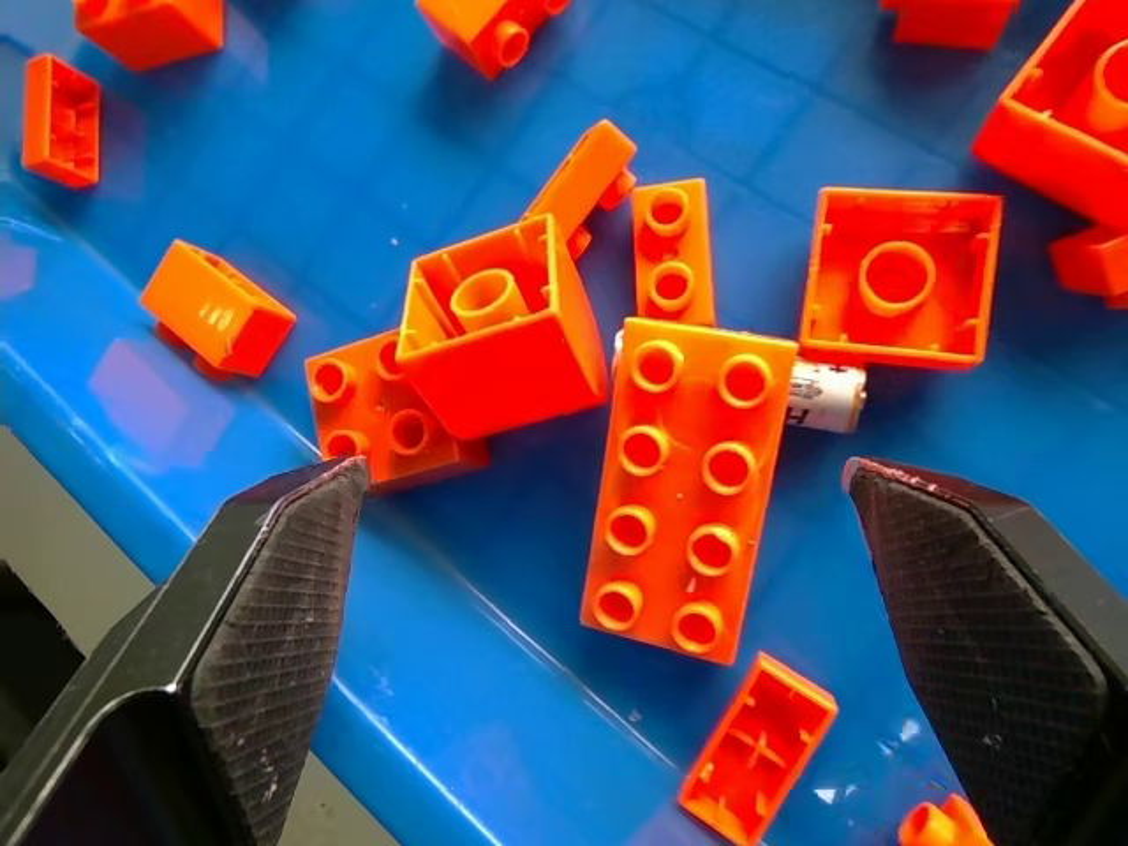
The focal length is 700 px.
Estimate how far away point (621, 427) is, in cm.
13.2
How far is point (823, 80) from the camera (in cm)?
15.1
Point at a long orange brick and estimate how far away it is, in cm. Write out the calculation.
Pixel: (679, 487)
Endpoints: (652, 644), (711, 327)
Size in pixels = √((711 - 652)² + (644 - 327)²) = 322 px
Actual size ≈ 6.0 cm
Depth = focal length · actual size / size in pixels = 700 · 6.0 / 322 = 13.0 cm
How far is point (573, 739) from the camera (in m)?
0.131
